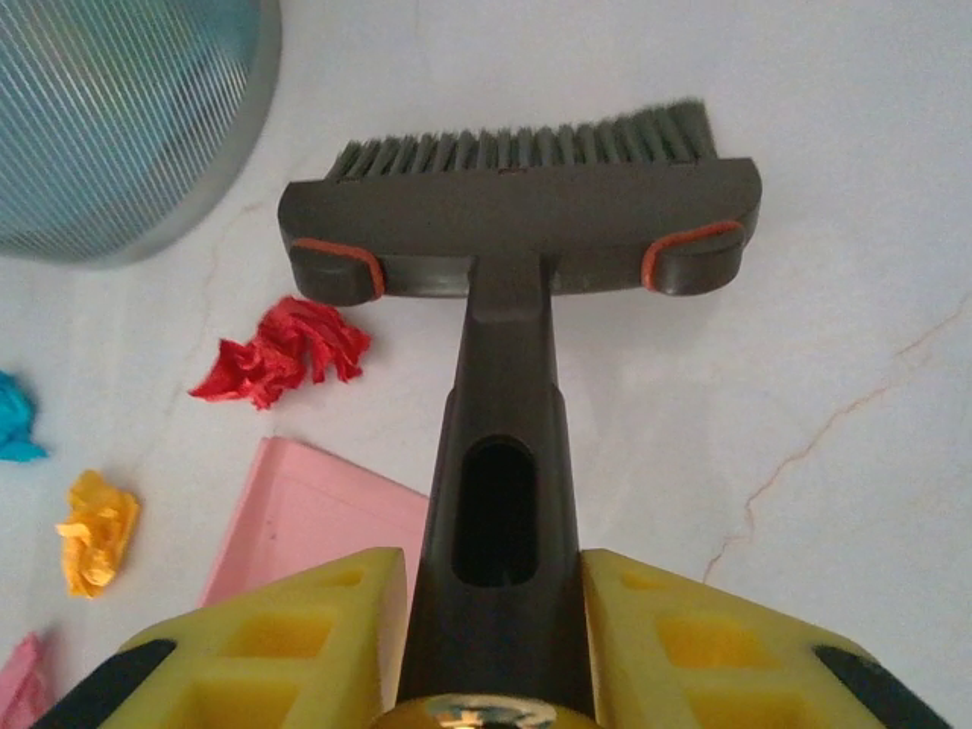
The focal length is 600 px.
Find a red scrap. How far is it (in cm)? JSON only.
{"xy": [281, 354], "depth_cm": 24.8}
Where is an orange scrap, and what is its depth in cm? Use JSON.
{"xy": [96, 532], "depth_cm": 28.0}
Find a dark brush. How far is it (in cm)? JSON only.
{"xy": [517, 213], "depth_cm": 16.4}
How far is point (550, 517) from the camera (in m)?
0.09
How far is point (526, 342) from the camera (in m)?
0.12
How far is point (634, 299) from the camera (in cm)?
23.3
